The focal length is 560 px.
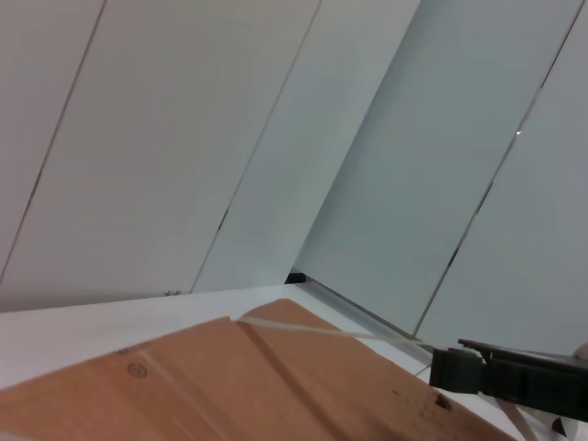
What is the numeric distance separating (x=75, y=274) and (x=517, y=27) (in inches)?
39.84

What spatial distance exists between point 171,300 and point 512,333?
70.8 cm

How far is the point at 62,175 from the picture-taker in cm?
73.9

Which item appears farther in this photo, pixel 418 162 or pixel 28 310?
pixel 418 162

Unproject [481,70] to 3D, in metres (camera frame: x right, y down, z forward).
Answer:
(0.425, -0.335, 1.237)

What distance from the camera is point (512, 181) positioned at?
1.20 metres

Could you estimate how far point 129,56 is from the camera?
723 mm

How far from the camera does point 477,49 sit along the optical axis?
1.24m

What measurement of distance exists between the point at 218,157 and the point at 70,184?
0.28 metres

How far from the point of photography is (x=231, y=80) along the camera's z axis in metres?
0.89

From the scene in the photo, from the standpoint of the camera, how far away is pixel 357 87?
1239 millimetres

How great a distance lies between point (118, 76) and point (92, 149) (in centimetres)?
10.4

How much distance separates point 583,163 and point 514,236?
0.20m

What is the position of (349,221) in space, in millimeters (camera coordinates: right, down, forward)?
(154, -3, 1395)

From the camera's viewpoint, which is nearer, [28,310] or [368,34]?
[28,310]

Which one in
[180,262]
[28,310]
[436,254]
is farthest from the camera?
[436,254]

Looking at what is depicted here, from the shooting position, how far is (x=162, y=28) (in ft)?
2.43

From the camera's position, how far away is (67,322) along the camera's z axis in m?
0.81

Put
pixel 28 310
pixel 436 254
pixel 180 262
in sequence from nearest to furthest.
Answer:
pixel 28 310 → pixel 180 262 → pixel 436 254

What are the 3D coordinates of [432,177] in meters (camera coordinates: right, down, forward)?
(0.331, -0.104, 1.286)

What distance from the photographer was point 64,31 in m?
0.64

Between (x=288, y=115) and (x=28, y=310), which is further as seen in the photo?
(x=288, y=115)

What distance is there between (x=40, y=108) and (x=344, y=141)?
2.568 feet
